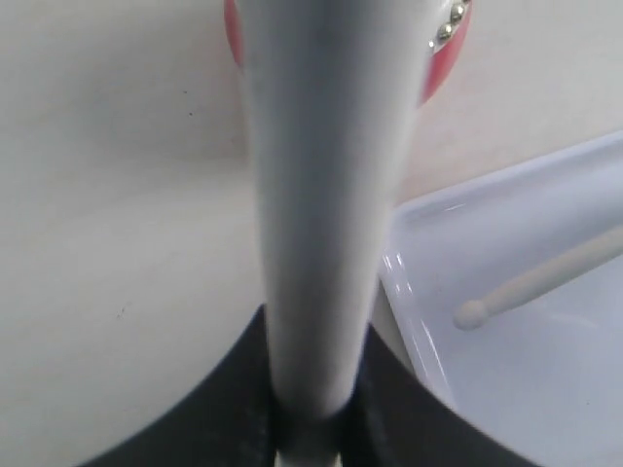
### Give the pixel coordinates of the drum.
442,59

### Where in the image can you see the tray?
545,369

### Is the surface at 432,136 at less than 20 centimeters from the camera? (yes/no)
No.

